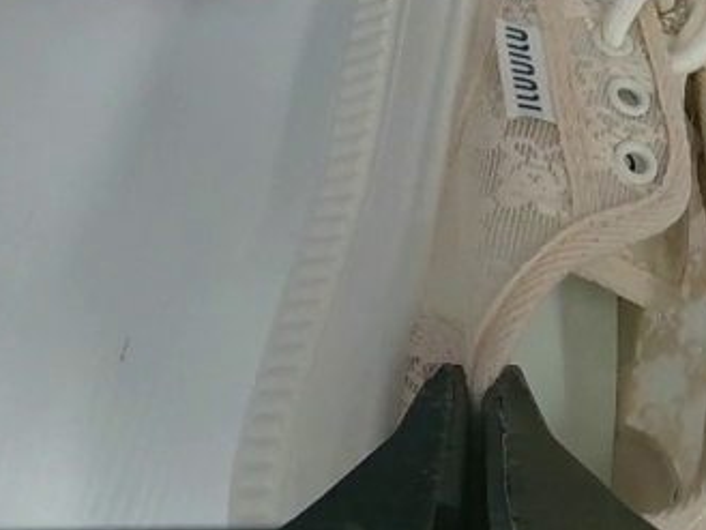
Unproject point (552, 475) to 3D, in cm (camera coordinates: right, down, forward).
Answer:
(2.2, 2.3, 9.1)

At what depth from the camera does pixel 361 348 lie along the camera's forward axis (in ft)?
0.496

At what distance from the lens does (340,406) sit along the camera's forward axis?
15.0 centimetres

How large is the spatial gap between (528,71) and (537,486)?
98mm

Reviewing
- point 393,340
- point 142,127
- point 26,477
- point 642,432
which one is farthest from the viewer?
point 142,127

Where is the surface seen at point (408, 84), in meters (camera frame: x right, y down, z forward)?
(0.011, -0.035, 0.163)

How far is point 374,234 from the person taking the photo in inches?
6.19

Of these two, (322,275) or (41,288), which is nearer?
(322,275)

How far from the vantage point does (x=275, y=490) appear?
15.3 cm

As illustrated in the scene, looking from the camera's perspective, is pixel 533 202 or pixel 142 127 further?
pixel 142 127

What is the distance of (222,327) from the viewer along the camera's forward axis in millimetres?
275

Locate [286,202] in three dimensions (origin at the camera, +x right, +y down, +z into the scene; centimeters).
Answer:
(-2.1, -2.1, 28.6)

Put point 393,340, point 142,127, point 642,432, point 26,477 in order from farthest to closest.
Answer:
1. point 142,127
2. point 26,477
3. point 642,432
4. point 393,340

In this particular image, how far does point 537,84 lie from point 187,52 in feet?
0.506

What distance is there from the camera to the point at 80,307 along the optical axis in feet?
0.869

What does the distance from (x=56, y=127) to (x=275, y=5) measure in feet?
0.270

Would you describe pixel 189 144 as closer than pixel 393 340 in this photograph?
No

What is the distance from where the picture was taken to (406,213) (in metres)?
0.154

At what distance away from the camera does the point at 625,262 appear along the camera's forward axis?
177mm

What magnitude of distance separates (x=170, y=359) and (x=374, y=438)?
13.9 centimetres

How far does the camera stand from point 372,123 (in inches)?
6.56

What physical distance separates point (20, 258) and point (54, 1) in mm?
81

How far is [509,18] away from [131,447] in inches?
6.81
